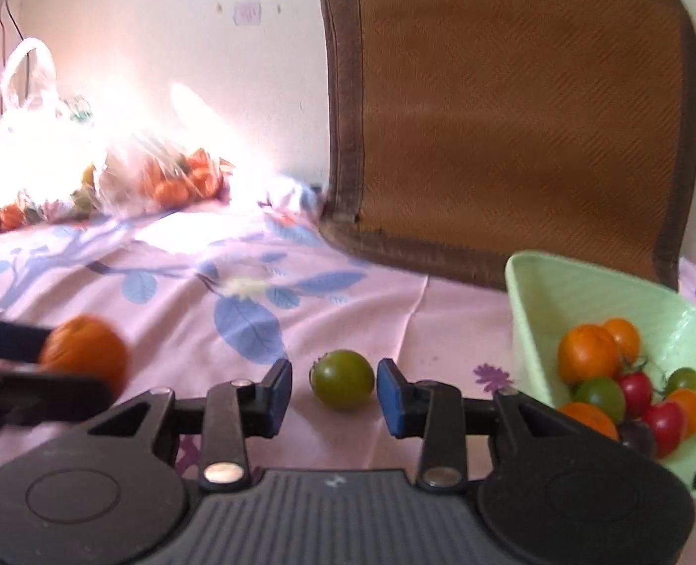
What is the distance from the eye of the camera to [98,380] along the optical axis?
10.7 cm

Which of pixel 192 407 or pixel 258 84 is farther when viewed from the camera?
pixel 258 84

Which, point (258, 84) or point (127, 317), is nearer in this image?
point (127, 317)

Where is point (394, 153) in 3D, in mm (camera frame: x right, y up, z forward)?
(46, 125, 342)

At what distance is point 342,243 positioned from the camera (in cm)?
31.8

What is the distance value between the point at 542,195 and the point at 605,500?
12.69 inches

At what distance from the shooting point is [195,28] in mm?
335

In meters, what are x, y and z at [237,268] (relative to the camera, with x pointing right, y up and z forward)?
(-0.080, 0.010, 0.261)

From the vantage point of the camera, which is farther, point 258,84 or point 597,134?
point 258,84

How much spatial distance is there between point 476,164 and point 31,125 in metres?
0.489

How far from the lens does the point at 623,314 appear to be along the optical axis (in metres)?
0.206

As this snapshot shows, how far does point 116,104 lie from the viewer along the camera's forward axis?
409 millimetres

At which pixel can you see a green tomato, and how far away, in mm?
[342, 378], 155 mm

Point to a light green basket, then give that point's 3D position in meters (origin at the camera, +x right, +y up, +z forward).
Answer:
(584, 284), at (0.158, -0.001, 0.211)

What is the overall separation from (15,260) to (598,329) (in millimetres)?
446

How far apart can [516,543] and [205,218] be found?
362 mm

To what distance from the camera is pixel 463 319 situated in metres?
0.234

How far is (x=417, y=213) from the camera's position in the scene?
1.162ft

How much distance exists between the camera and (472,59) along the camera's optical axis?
27.4 cm
